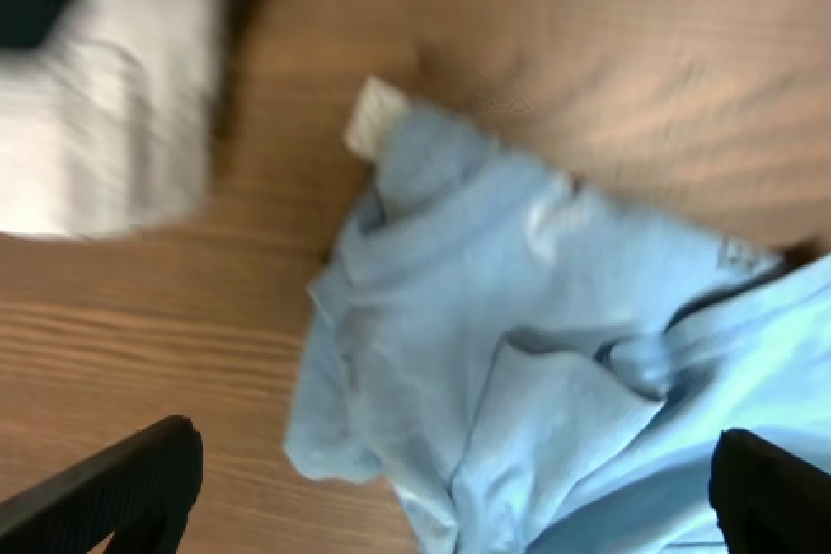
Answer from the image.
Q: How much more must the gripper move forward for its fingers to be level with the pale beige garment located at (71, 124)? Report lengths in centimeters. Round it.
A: About 7cm.
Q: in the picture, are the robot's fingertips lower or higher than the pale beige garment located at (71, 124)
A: Lower.
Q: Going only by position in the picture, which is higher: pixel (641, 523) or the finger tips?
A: The finger tips.
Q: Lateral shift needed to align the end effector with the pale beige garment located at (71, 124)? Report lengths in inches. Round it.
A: 4in to the left.
